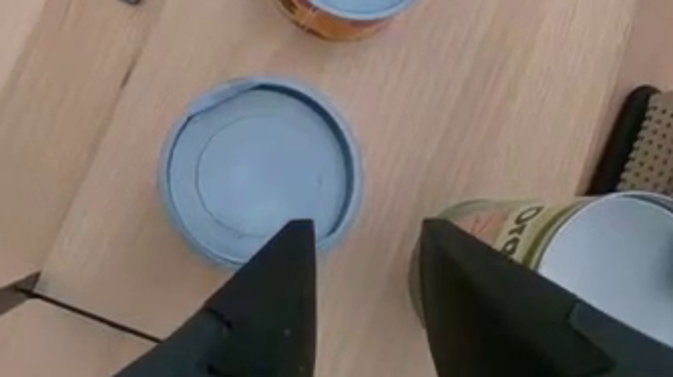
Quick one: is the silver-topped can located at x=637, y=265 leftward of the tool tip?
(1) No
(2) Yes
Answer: (1) No
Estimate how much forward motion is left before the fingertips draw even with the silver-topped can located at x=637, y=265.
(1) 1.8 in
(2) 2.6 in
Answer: (2) 2.6 in
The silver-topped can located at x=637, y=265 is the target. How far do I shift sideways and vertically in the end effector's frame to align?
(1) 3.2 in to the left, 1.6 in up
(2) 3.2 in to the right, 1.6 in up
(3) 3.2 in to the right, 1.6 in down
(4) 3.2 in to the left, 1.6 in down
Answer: (3) 3.2 in to the right, 1.6 in down
